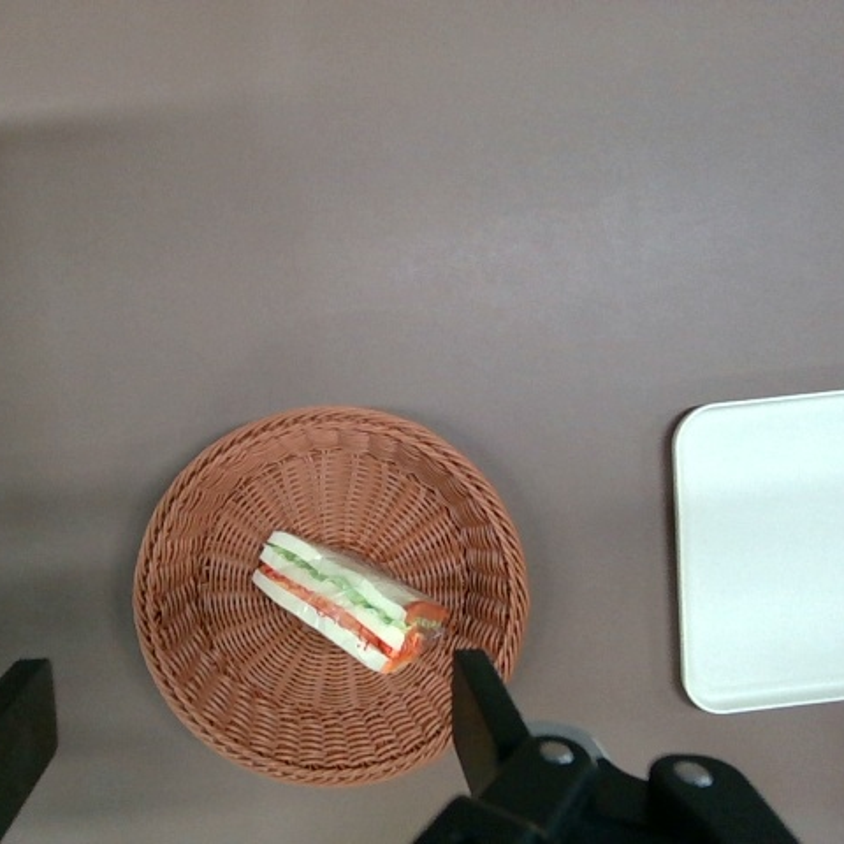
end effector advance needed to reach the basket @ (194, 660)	13.5 inches
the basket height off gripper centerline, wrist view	down: 7.3 inches
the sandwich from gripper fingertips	11.9 inches
